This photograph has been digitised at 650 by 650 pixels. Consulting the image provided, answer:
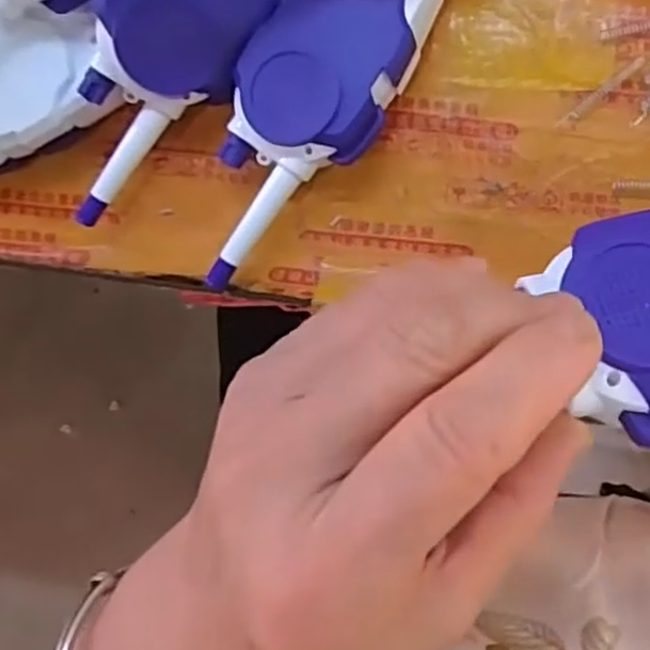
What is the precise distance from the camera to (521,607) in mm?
227

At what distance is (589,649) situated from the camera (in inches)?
8.04

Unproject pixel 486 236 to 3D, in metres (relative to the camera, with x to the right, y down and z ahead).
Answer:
(0.075, -0.041, 0.329)

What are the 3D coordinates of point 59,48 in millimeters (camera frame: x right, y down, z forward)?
(-118, -126, 343)

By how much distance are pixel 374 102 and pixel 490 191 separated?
2.61 inches

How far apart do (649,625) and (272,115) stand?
0.777 feet

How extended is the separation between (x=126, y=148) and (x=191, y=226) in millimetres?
46

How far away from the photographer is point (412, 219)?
1.108 ft

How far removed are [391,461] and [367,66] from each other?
0.698 feet

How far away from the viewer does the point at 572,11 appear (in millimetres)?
313

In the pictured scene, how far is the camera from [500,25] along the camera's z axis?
322 millimetres

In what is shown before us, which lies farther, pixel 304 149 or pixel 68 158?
pixel 68 158

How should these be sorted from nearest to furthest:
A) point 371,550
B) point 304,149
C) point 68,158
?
point 371,550, point 304,149, point 68,158

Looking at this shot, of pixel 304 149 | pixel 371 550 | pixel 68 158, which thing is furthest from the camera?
pixel 68 158

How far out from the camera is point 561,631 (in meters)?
0.214

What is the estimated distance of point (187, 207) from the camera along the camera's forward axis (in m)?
0.363

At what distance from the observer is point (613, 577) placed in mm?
240

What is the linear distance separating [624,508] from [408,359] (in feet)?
0.561

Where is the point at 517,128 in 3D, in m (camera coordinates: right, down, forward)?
(0.089, -0.091, 0.325)

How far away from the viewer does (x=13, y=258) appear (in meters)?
0.382

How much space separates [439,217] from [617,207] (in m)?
0.081
